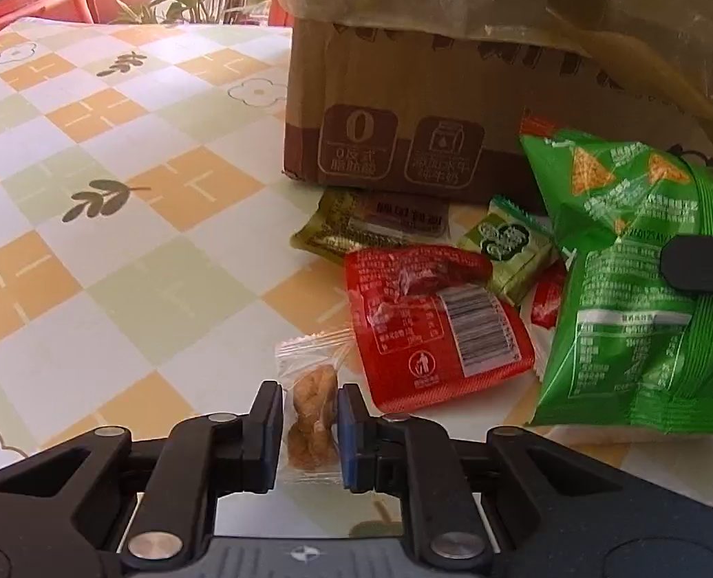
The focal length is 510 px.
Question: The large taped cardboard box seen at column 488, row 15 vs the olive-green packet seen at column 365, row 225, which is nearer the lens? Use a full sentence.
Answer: Of the olive-green packet seen at column 365, row 225 and the large taped cardboard box seen at column 488, row 15, the one nearer the lens is the large taped cardboard box.

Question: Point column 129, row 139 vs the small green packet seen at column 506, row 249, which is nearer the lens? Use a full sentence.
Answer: Of the small green packet seen at column 506, row 249 and point column 129, row 139, the one nearer the lens is the small green packet seen at column 506, row 249.

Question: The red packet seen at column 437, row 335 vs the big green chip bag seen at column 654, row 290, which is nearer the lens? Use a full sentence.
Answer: Of the big green chip bag seen at column 654, row 290 and the red packet seen at column 437, row 335, the one nearer the lens is the big green chip bag.

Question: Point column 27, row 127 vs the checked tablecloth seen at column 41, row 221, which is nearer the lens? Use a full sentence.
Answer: Of the checked tablecloth seen at column 41, row 221 and point column 27, row 127, the one nearer the lens is the checked tablecloth seen at column 41, row 221.

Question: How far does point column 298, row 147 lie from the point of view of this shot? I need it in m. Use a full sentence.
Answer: The estimated depth of point column 298, row 147 from the camera is 0.249 m.

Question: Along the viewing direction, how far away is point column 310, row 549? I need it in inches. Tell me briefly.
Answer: Point column 310, row 549 is at a depth of 2.4 in.

